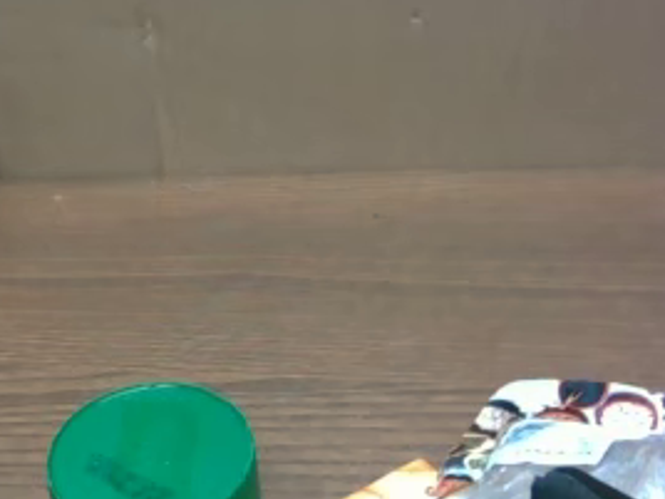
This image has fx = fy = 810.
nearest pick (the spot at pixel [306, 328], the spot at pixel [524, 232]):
the spot at pixel [306, 328]
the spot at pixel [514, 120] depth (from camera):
62 cm
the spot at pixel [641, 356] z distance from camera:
43 cm
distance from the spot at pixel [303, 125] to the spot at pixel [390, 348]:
24 cm
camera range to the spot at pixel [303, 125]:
63 cm
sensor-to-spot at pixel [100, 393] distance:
40 cm
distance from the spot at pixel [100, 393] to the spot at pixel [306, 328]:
12 cm
